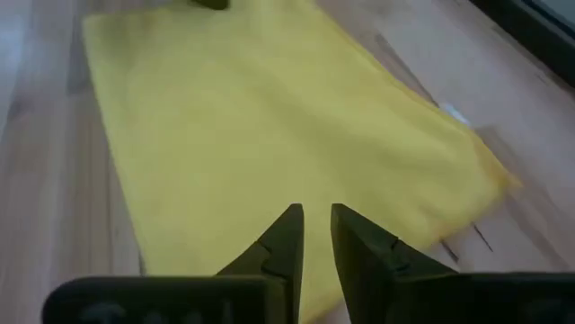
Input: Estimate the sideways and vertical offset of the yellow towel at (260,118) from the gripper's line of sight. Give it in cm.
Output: left 3.0 / up 1.2
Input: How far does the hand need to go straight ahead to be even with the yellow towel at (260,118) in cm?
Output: 11.0
